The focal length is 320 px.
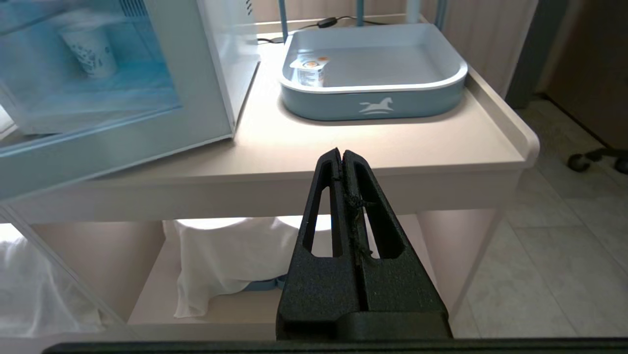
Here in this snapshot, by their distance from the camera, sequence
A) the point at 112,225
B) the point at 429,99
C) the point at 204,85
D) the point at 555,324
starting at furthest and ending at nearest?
the point at 555,324 > the point at 112,225 > the point at 429,99 > the point at 204,85

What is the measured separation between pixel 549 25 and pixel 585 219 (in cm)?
117.2

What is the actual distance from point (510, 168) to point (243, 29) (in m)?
0.522

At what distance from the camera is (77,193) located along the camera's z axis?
0.493 m

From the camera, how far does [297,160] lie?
0.477 meters

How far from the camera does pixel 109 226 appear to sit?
0.765m

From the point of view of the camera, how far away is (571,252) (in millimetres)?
1356

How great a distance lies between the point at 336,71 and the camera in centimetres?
72.2

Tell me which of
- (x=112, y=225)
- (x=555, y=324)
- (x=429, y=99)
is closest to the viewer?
(x=429, y=99)

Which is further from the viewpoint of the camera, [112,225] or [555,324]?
[555,324]

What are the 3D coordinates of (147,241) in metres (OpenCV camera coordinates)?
(-0.483, 0.181, 0.914)

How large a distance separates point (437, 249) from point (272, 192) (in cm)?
53.3

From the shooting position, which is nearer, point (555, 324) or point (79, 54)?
point (79, 54)

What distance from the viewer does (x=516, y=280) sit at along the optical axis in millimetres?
1271

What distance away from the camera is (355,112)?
0.542 m

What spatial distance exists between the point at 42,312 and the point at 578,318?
1.721 meters

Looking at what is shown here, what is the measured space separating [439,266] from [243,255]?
0.499m

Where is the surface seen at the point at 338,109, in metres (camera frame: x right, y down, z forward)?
(0.040, -0.116, 0.541)

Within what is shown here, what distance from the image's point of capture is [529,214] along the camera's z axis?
1.496m

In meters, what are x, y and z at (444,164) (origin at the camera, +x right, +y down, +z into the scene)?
(0.182, -0.019, 0.449)

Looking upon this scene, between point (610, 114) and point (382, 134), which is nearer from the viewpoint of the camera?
point (382, 134)

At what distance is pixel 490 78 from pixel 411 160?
840 millimetres

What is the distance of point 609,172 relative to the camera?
65.64 inches
